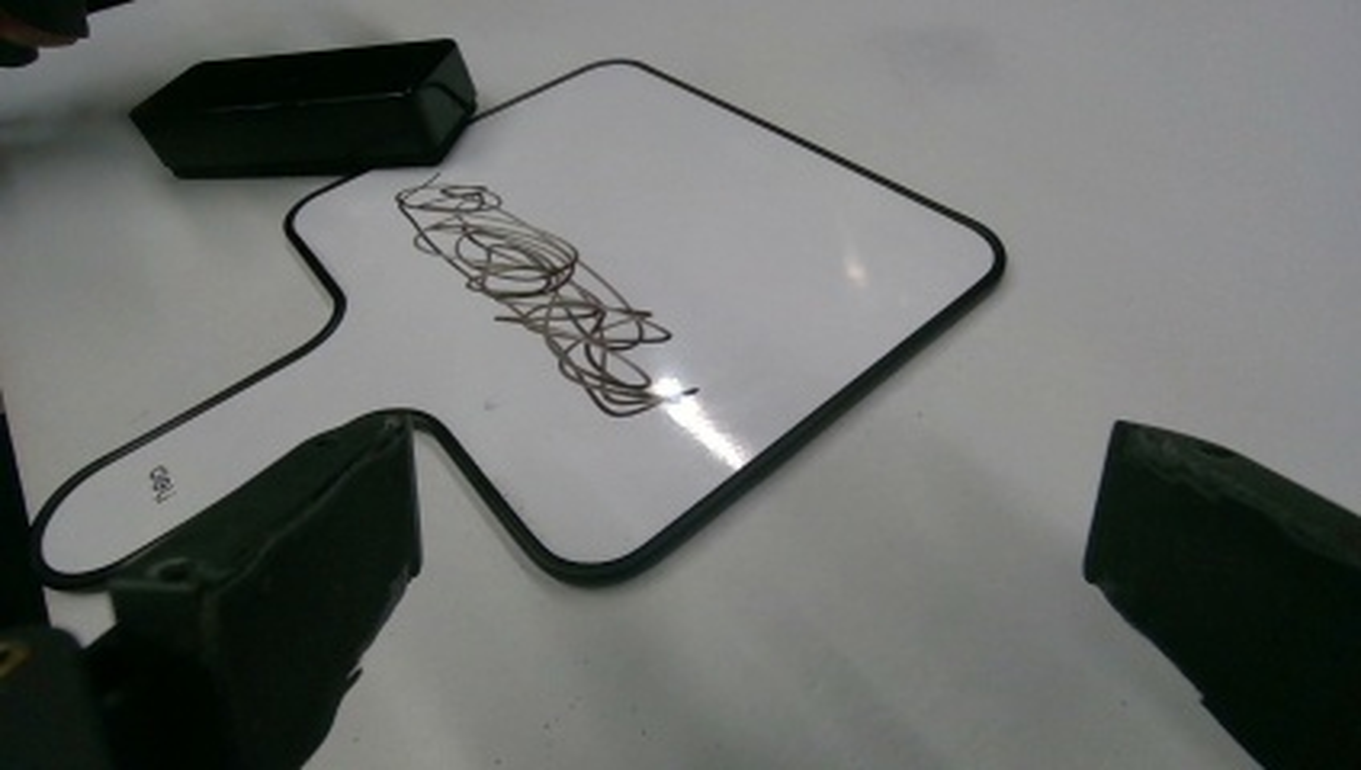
Side to side, the width of the eraser near (x=303, y=104) is about 4.7 centimetres.
The distance from the camera to the scribble near (x=537, y=296) is 21.2 centimetres.
The longest visible dimension of the eraser near (x=303, y=104) is 13.1 centimetres.
Relative to the camera, the eraser near (x=303, y=104) sits at a depth of 25.5 centimetres.
The real-world distance between the scribble near (x=537, y=296) and the eraser near (x=303, y=104) is approximately 13.0 centimetres.
